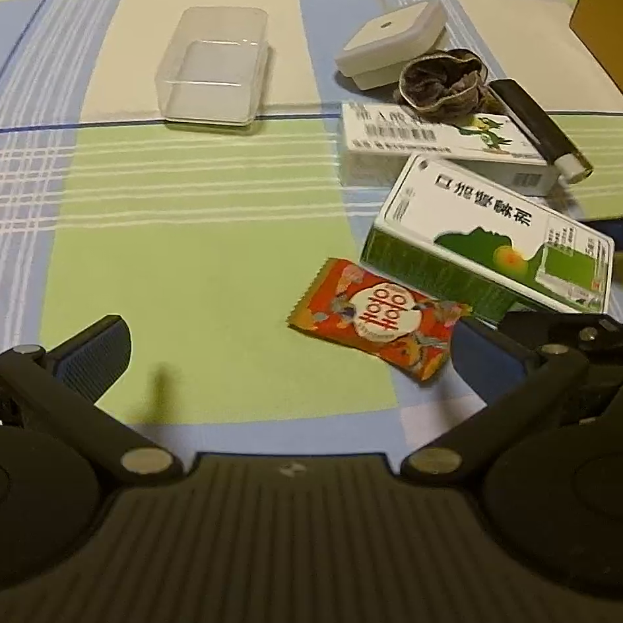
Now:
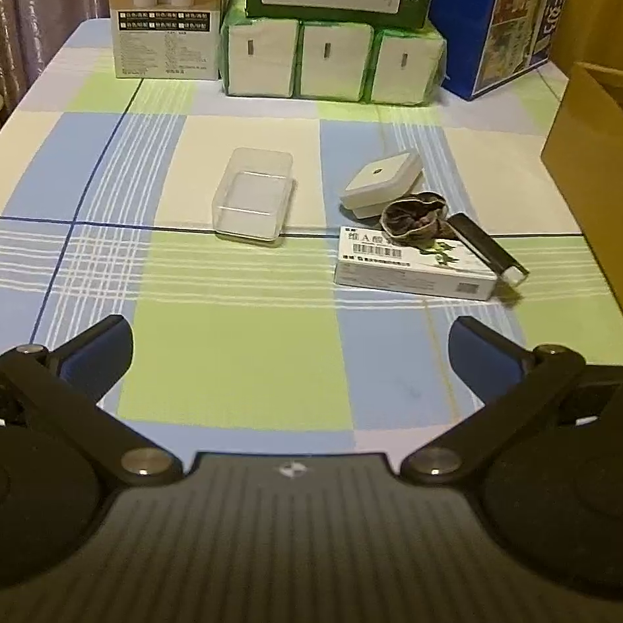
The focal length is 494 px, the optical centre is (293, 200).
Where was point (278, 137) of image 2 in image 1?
[244, 0]
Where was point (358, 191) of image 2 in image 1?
[361, 49]
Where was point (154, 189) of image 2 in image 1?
[81, 75]
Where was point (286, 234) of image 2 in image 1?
[265, 116]
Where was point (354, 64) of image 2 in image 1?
out of view
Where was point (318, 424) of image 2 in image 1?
[343, 404]
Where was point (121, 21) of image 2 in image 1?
out of view
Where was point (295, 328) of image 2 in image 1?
[291, 251]
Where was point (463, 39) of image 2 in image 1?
out of view
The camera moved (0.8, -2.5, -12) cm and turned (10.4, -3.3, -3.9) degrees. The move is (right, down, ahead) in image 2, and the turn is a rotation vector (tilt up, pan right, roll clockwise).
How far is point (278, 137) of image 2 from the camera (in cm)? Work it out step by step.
Match in image 1: (244, 0)
Lens distortion: too large to triangulate
Depth by eye: about 51.2 cm
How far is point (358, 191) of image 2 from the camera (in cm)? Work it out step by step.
Match in image 1: (361, 49)
Lens distortion: too large to triangulate
Depth by eye: about 40.7 cm
